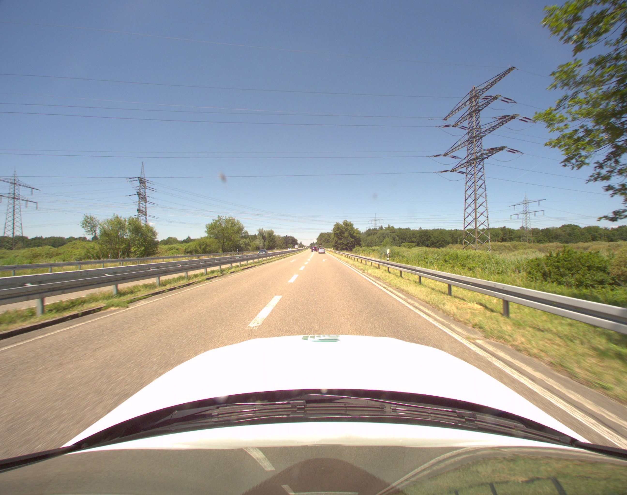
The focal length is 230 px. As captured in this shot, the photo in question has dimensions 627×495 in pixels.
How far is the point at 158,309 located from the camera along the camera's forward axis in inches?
240

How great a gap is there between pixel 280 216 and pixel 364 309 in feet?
171

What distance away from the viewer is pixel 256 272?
50.5 feet

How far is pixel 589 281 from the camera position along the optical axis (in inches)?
594

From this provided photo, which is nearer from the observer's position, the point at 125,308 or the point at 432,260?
the point at 125,308

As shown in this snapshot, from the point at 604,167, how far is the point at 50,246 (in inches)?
2629

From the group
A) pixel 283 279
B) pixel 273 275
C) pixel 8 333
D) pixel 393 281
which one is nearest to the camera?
pixel 8 333

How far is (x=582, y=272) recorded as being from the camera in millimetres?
15433

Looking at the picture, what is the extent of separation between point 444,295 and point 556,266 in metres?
16.9

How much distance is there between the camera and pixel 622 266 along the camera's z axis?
47.5 ft

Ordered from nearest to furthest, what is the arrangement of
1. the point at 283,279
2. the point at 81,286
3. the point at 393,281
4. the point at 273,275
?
1. the point at 81,286
2. the point at 393,281
3. the point at 283,279
4. the point at 273,275

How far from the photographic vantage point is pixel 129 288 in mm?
8873

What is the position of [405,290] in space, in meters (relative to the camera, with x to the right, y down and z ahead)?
(2.89, 1.44, 7.73)

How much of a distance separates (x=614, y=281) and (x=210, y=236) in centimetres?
7604

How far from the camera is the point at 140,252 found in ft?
115

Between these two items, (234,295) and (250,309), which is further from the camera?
(234,295)

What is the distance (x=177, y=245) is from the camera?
193 ft

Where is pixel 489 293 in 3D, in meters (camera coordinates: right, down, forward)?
(3.65, 0.99, 4.97)

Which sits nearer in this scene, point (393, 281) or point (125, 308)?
point (125, 308)

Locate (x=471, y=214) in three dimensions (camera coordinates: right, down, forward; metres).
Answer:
(21.41, -4.29, 32.75)

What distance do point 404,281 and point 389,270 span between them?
4.95 m

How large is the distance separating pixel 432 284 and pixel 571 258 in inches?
579

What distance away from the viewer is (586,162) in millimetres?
6331
